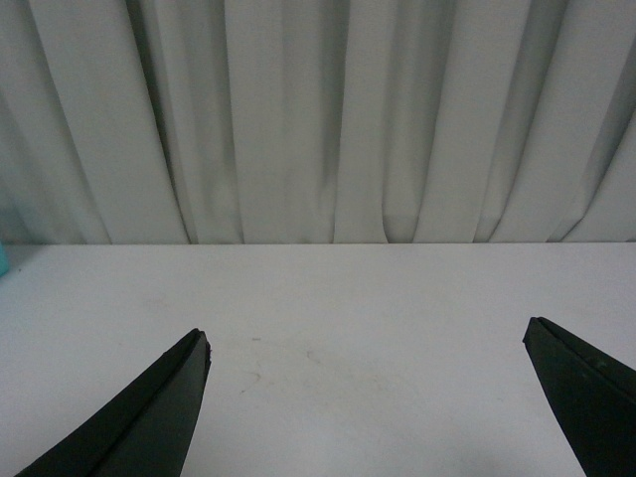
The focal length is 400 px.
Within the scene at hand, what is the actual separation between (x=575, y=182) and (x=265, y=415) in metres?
0.475

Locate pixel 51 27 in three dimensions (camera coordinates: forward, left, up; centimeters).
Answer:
(40.6, 27.6, 22.3)

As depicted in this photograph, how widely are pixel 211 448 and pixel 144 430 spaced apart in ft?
1.025

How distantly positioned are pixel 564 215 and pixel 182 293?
20.89 inches

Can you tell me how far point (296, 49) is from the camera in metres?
0.423

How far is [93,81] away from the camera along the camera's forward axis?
43.8 cm

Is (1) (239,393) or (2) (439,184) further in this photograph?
(2) (439,184)

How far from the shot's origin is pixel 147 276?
20.37 inches

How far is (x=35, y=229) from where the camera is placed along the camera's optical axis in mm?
580

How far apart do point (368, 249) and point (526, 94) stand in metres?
0.276

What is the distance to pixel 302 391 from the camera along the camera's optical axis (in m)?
0.393

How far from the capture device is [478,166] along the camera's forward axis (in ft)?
1.627

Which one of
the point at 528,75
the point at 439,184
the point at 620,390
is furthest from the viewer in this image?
the point at 439,184

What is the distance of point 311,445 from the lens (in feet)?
1.128

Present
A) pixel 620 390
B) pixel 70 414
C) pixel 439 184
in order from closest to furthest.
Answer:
1. pixel 620 390
2. pixel 70 414
3. pixel 439 184

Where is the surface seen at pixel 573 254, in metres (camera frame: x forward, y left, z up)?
(0.565, -0.368, -0.017)

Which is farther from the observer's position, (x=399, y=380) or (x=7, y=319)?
(x=7, y=319)

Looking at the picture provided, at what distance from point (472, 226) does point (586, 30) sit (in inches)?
10.10

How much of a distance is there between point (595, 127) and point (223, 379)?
508 mm

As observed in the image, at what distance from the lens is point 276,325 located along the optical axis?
18.82 inches

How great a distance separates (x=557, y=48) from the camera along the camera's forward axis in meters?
0.431

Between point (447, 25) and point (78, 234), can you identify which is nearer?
point (447, 25)

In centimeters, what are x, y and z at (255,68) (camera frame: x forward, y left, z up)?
(42.3, 6.7, 18.8)
